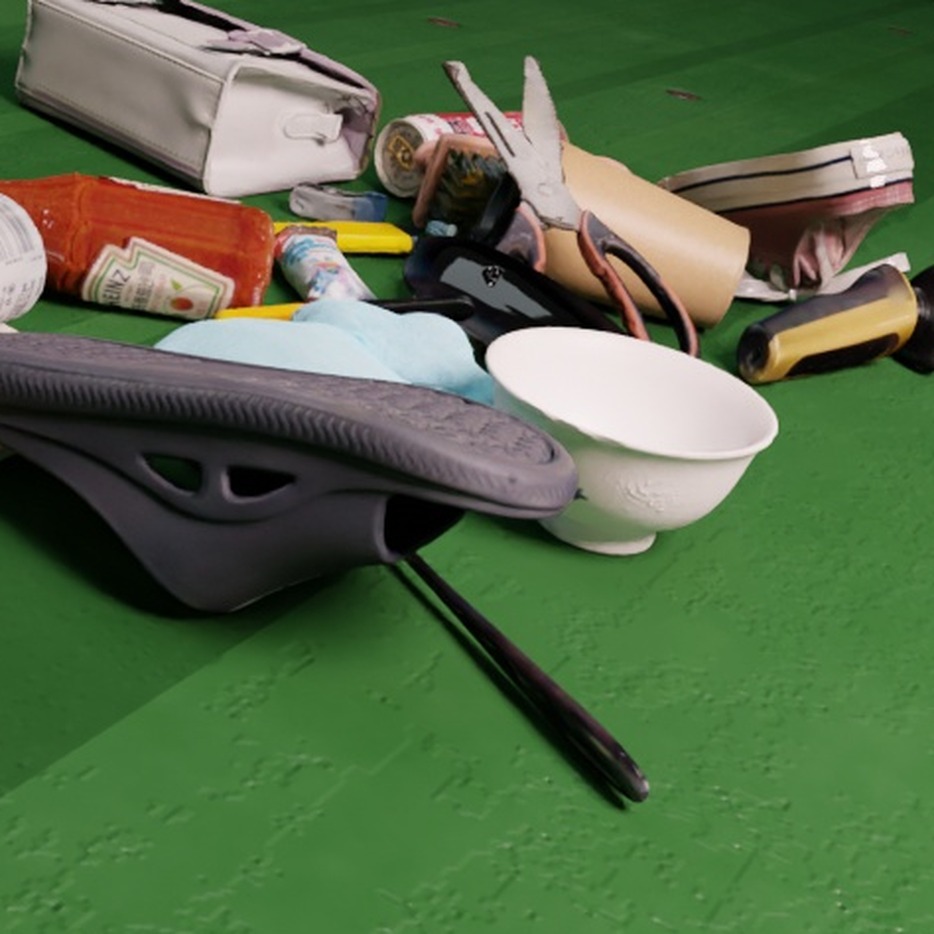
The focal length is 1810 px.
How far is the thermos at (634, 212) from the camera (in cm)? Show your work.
Opposite edges: (535, 229), (732, 302)
Physical size across the line of sight ≈ 11.7 cm
Apparent size = √((732 - 535)² + (302 - 229)²) = 210 px
Depth = focal length · physical size / apparent size = 1810 · 11.7 / 210 = 100.8 cm
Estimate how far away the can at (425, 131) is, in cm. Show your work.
Opposite edges: (394, 196), (522, 112)
Physical size across the line of sight ≈ 9.9 cm
Apparent size = √((522 - 394)² + (196 - 112)²) = 153 px
Depth = focal length · physical size / apparent size = 1810 · 9.9 / 153 = 117.1 cm
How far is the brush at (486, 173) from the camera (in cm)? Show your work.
Opposite edges: (410, 169), (626, 169)
Physical size across the line of sight ≈ 13.1 cm
Apparent size = 626 - 410 = 216 px
Depth = focal length · physical size / apparent size = 1810 · 13.1 / 216 = 109.8 cm
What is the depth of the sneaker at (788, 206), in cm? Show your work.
Opposite edges: (660, 185), (908, 142)
Physical size across the line of sight ≈ 15.0 cm
Apparent size = √((908 - 660)² + (185 - 142)²) = 252 px
Depth = focal length · physical size / apparent size = 1810 · 15.0 / 252 = 107.7 cm
